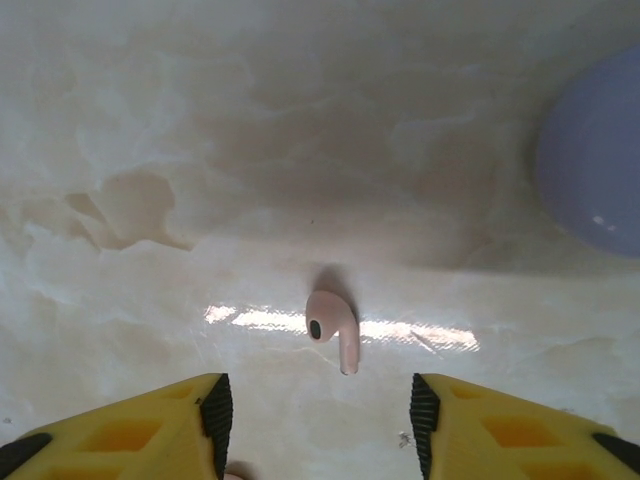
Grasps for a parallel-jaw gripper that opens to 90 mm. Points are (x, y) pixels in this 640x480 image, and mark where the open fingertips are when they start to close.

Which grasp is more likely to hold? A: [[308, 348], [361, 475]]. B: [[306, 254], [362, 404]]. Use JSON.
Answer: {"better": "B", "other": "misses"}

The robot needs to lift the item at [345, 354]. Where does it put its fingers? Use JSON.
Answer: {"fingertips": [[296, 335], [370, 306]]}

